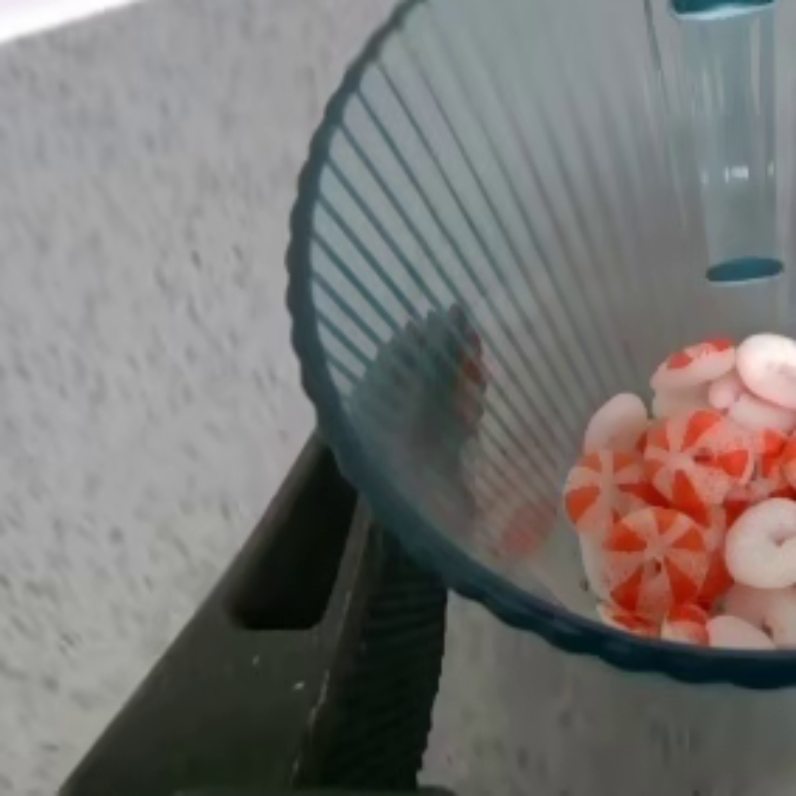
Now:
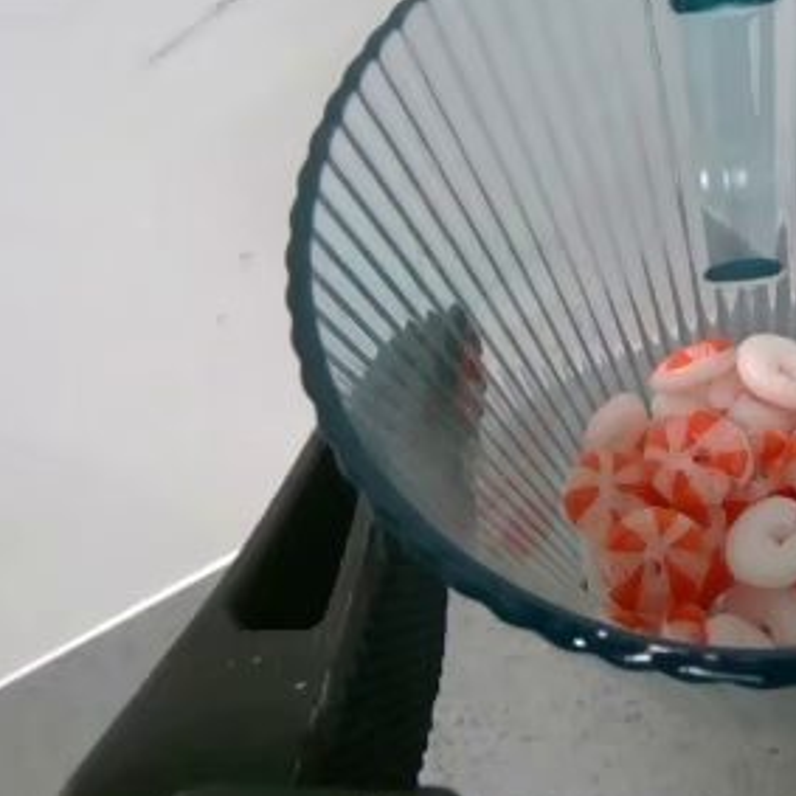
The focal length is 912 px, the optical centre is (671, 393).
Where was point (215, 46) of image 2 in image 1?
out of view
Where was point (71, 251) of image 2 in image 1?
out of view
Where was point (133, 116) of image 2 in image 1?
out of view
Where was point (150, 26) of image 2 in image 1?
out of view
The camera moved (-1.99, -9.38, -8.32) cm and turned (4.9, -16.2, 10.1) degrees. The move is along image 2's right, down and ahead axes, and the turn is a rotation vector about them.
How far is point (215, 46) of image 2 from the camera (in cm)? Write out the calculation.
Match in image 1: out of view, so can't triangulate
Depth ≈ 26.0 cm
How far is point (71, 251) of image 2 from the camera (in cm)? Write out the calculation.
Match in image 1: out of view, so can't triangulate
Depth ≈ 30.6 cm
